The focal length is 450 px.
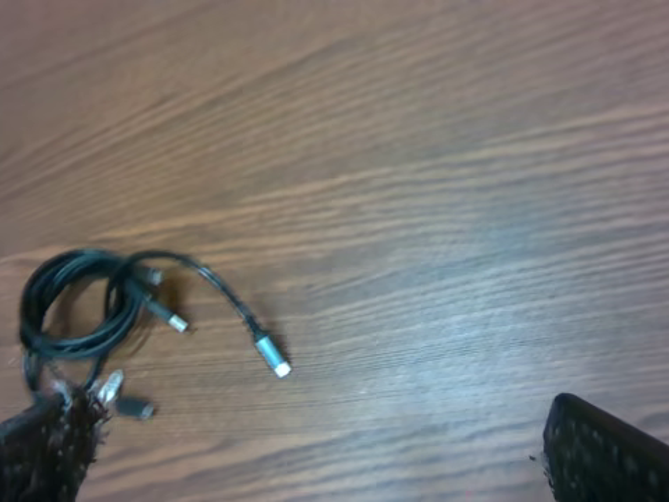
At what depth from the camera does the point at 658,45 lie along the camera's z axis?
27.2 centimetres

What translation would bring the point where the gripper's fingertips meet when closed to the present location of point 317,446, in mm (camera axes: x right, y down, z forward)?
(-8, 79, 166)

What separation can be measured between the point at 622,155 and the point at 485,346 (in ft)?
0.442

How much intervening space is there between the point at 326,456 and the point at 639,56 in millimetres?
302

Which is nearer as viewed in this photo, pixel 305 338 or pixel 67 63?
pixel 305 338

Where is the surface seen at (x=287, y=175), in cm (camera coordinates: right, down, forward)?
(-3.4, -5.5, 32.7)

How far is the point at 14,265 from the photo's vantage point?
38.9 cm

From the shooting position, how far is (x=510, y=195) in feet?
0.889

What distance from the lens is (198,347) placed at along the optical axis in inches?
12.02

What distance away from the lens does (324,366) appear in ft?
0.900

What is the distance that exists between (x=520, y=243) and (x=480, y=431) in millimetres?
106

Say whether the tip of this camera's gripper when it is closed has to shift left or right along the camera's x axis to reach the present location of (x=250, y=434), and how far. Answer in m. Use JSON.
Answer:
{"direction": "left", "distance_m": 0.050}

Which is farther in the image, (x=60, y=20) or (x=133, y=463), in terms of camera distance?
(x=60, y=20)

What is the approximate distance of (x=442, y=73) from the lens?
0.313 meters

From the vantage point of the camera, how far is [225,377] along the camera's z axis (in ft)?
0.960

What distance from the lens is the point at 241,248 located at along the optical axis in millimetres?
319

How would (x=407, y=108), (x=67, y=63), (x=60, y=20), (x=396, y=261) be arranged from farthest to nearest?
1. (x=60, y=20)
2. (x=67, y=63)
3. (x=407, y=108)
4. (x=396, y=261)

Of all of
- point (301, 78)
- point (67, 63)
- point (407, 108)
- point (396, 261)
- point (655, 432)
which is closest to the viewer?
point (655, 432)

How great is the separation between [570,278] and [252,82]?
0.275 metres

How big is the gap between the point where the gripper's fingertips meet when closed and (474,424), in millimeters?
172

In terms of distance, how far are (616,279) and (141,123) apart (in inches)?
14.86

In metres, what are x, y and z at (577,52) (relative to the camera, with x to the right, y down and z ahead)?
(0.155, -0.126, 0.287)

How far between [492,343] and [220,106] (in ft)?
0.906

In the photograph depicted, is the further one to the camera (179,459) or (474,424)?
(179,459)

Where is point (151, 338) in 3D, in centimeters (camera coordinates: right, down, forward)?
(-13.1, 6.2, 32.0)

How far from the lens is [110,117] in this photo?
41.0 centimetres

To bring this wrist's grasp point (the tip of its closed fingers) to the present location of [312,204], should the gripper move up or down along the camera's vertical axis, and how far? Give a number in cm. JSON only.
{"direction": "up", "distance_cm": 6.7}
